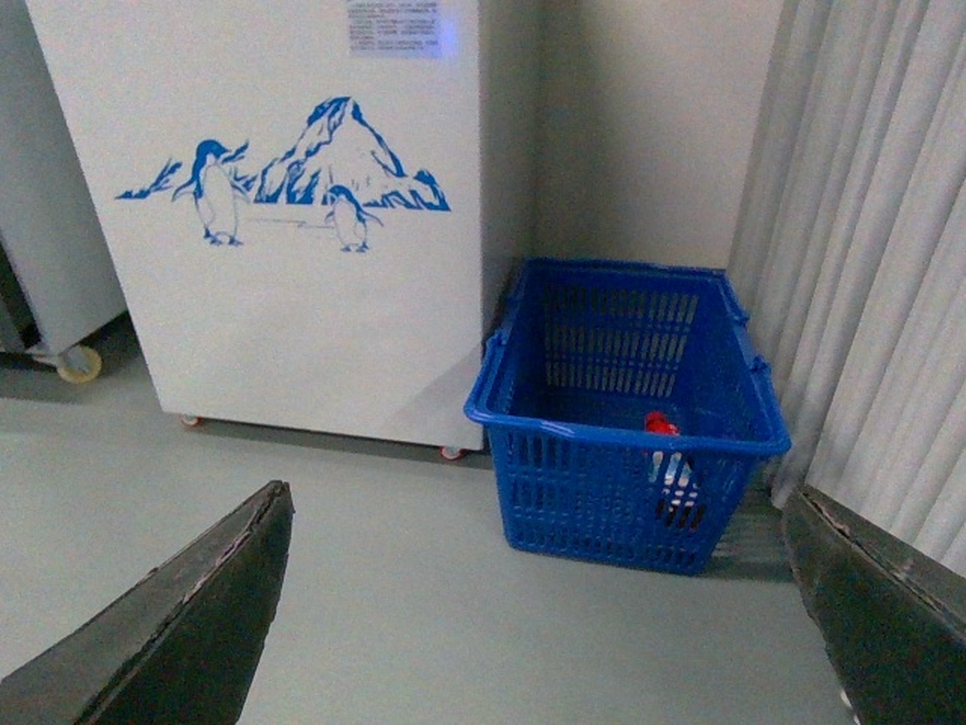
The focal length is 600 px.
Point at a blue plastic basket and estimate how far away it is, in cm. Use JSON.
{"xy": [627, 416], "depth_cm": 103.2}
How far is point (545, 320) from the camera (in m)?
1.036
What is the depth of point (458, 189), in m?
0.678
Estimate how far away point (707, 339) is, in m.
0.884
